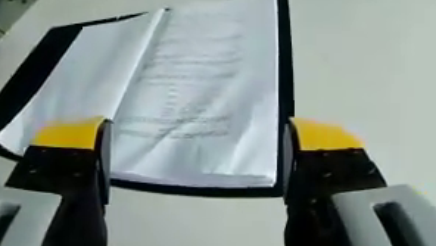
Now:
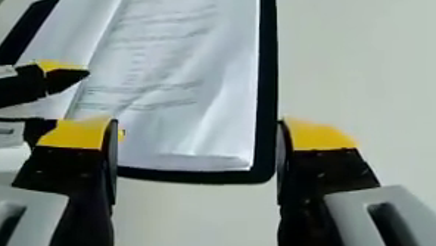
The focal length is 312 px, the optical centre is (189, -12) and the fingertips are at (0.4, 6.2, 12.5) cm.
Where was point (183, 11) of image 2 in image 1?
[210, 54]
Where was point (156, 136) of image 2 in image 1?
[197, 160]
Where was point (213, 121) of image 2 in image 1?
[244, 149]
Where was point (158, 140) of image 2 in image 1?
[198, 164]
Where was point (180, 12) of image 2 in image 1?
[207, 55]
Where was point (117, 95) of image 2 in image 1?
[156, 124]
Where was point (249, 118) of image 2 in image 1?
[272, 146]
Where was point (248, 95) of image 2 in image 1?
[271, 127]
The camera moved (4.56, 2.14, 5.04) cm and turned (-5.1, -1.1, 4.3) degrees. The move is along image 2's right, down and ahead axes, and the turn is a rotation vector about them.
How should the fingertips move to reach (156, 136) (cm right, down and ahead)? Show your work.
In image 1: (197, 160)
Lens distortion: too large to triangulate
Depth ~ 21.0 cm
Right of the camera ~ -2.4 cm
Down from the camera ~ 10.8 cm
From the fingertips = (right, down, depth) - fingertips = (-2.4, 10.8, 21.0) - (0.4, 6.2, 12.5) = (-2.8, 4.6, 8.5) cm
Between the fingers? no
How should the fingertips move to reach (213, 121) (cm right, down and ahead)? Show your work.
In image 1: (244, 149)
Lens distortion: too large to triangulate
Depth ~ 20.1 cm
Right of the camera ~ 1.6 cm
Down from the camera ~ 9.2 cm
From the fingertips = (right, down, depth) - fingertips = (1.6, 9.2, 20.1) - (0.4, 6.2, 12.5) = (1.2, 3.0, 7.6) cm
Between the fingers? no
